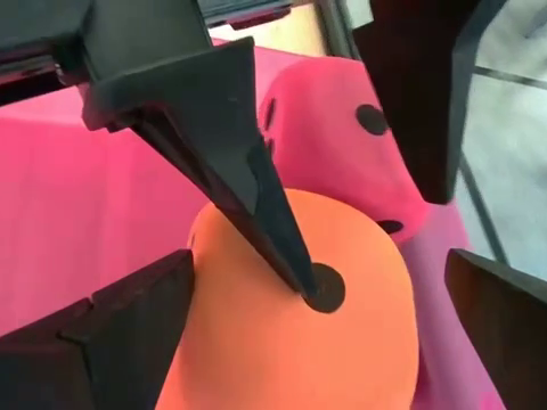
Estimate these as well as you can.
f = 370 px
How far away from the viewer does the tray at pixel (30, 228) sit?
17.8 cm

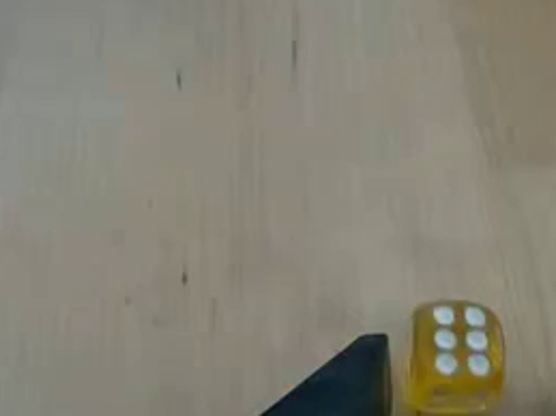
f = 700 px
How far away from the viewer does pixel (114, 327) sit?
13.3 cm

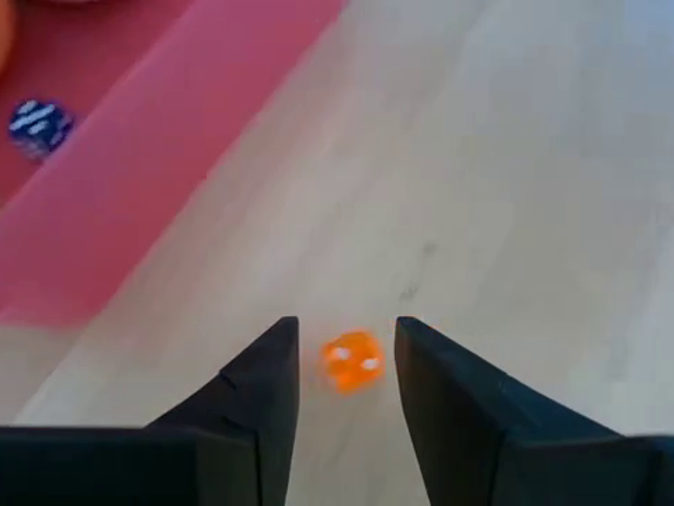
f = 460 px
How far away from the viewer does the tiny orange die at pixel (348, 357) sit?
13.5 cm

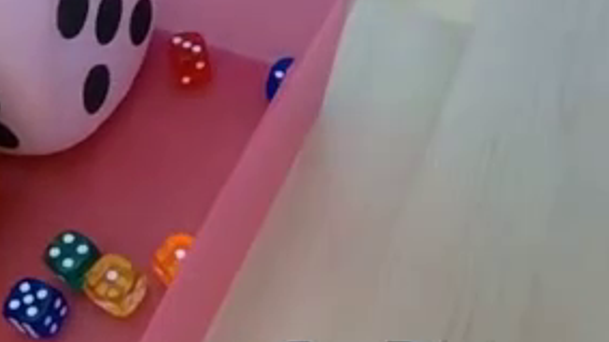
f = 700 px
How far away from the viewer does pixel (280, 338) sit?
21.4 cm

